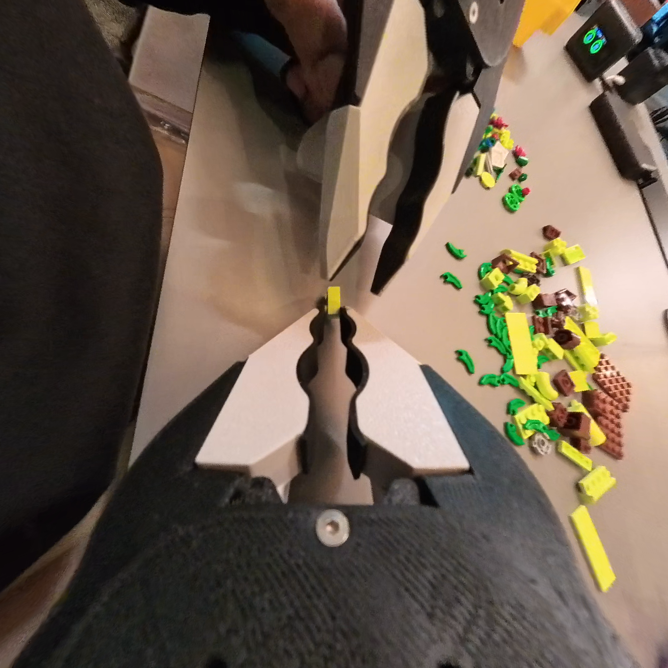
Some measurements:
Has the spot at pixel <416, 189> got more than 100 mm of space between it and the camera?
Yes.
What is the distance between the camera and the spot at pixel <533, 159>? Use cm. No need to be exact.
About 31 cm.
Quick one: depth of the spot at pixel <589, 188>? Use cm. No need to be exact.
About 35 cm.
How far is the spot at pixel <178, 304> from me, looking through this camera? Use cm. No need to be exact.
About 13 cm.
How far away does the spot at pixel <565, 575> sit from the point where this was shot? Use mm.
About 47 mm.
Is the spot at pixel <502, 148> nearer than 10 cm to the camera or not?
No.
